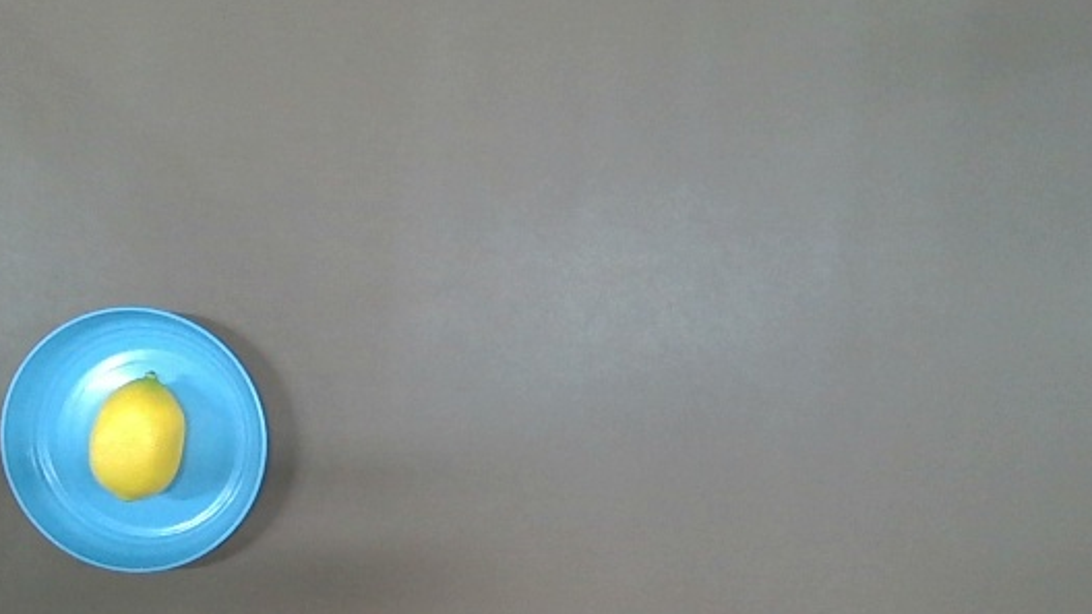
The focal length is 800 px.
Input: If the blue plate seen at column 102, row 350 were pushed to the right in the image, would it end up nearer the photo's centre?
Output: Yes.
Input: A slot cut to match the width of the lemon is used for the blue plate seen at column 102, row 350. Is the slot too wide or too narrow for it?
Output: Too narrow.
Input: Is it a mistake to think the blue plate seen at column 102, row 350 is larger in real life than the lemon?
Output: No.
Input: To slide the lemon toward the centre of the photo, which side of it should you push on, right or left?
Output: Left.
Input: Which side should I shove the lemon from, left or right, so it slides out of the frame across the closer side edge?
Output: Right.
